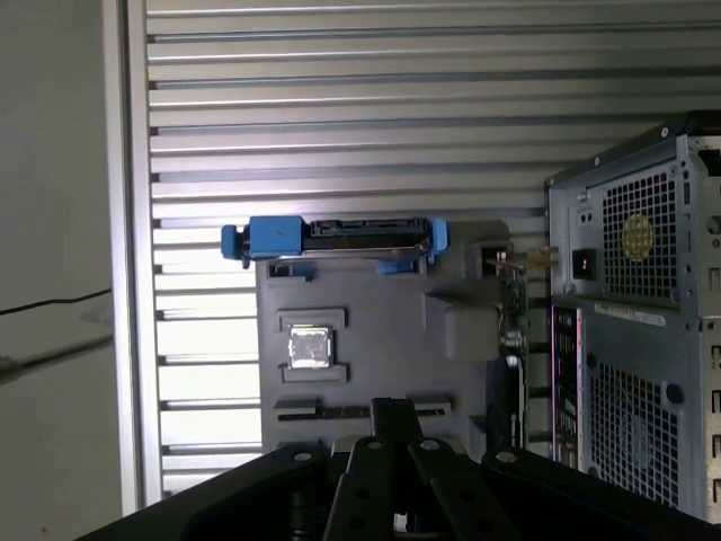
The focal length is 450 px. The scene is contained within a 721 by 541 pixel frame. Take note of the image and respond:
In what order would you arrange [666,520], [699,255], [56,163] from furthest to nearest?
[56,163], [699,255], [666,520]

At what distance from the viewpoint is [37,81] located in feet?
3.831

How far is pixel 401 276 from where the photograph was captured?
0.343 meters

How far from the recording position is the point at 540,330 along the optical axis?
1.274 ft

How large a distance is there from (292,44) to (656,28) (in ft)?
1.035

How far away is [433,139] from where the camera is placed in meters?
0.384

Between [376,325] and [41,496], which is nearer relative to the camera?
[376,325]

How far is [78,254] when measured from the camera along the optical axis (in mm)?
1185

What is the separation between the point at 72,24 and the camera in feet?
3.821

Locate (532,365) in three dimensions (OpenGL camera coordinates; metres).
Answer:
(0.150, -0.079, -0.389)

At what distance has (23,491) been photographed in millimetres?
1204

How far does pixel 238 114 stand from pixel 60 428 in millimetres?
1215

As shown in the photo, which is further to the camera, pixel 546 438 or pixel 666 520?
pixel 546 438

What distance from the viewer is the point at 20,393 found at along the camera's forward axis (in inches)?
46.98

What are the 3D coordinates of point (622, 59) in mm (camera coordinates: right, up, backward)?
(227, 188, -382)

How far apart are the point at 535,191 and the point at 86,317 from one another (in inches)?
47.81

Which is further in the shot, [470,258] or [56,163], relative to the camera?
[56,163]

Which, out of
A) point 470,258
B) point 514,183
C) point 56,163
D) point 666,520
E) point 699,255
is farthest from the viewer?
point 56,163

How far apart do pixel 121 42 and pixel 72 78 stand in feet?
3.340

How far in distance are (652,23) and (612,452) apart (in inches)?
14.09

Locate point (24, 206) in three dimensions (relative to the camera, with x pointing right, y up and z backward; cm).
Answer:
(-90.3, 18.3, -118.0)

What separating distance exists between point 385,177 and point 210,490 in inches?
12.76

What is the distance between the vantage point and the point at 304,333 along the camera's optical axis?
36.7 centimetres
